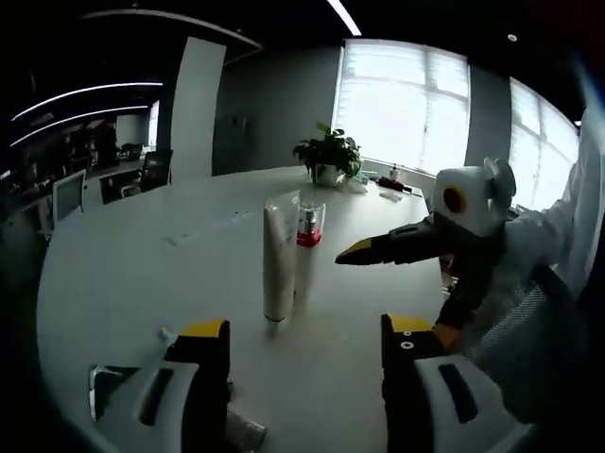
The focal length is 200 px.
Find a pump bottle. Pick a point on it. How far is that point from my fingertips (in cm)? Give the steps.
Where the fingertips would meet: at (302, 303), depth ≈ 12.4 cm
Pump bottle: at (309, 225), depth ≈ 23.8 cm
Forward = object depth − fingertip depth = 23.8 − 12.4 = 11.4 cm
Right of the fingertips ≈ 0.7 cm
Down from the fingertips ≈ -5.2 cm
Distance = √(forward² + right² + down²) = √(11.4² + 0.7² + (-5.2)²) = 12.5 cm
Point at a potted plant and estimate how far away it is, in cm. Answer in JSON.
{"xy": [328, 156], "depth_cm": 102.9}
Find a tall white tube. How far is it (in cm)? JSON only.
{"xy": [280, 256], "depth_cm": 18.9}
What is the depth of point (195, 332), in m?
0.084
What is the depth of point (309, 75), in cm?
225.2
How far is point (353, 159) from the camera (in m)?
1.059
